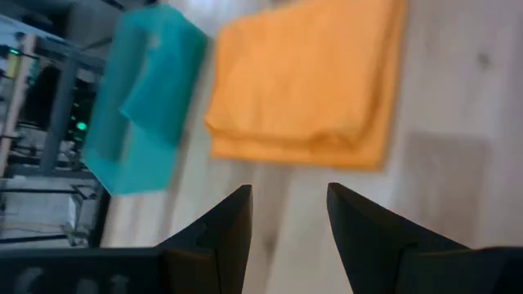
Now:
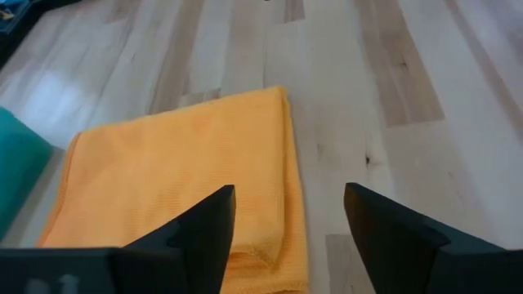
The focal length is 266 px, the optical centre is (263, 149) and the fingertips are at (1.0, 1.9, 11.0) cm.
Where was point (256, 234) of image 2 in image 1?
[341, 122]
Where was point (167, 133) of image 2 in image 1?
[285, 27]
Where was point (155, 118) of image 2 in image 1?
[276, 12]
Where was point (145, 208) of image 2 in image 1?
[267, 92]
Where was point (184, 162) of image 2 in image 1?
[296, 55]
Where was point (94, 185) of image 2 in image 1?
[234, 72]
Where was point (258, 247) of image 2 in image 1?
[341, 132]
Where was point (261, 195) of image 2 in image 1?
[352, 89]
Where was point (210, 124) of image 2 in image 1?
[321, 18]
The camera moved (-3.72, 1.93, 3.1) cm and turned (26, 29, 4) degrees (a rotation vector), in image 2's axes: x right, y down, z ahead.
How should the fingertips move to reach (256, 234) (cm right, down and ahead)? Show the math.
Same point in image 1: (341, 122)
Lens distortion: small
Corrected for the turn = (341, 122) rotated by (-26, -29, -4) degrees = (204, 248)
Parallax in x = 204 - 256 = -52 px
Pixels from centre = 204 - 263 = -59 px
Depth = (focal length · move right - pixels from centre · move ahead) / parallax = (266 · (-3.72) - (-59) · 3.1) / (-52) = (-989.52 - (-182.9)) / (-52) = -806.62 / (-52) = 15.5 cm
Right of the camera = (x - centre x) · depth / focal length = (256 - 263) · 15.5 / 266 = -0.4 cm
Down from the camera = (y - centre y) · depth / focal length = (234 - 149) · 15.5 / 266 = 5.0 cm
Offset = (right, down, depth) - fingertips = (-0.4, 5.0, 15.5) - (1.0, 1.9, 11.0) = (-1.4, 3.1, 4.5) cm
Between the fingers? no
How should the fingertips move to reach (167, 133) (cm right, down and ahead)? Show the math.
Same point in image 1: (285, 27)
Lens distortion: small
Corrected for the turn = (285, 27) rotated by (-26, -29, -4) degrees = (141, 156)
Parallax in x = 141 - 167 = -26 px
Pixels from centre = 141 - 263 = -122 px
Depth = (focal length · move right - pixels from centre · move ahead) / parallax = (266 · (-3.72) - (-122) · 3.1) / (-26) = (-989.52 - (-378.2)) / (-26) = -611.32 / (-26) = 23.5 cm
Right of the camera = (x - centre x) · depth / focal length = (167 - 263) · 23.5 / 266 = -8.5 cm
Down from the camera = (y - centre y) · depth / focal length = (133 - 149) · 23.5 / 266 = -1.4 cm
Offset = (right, down, depth) - fingertips = (-8.5, -1.4, 23.5) - (1.0, 1.9, 11.0) = (-9.5, -3.3, 12.5) cm
Between the fingers? no
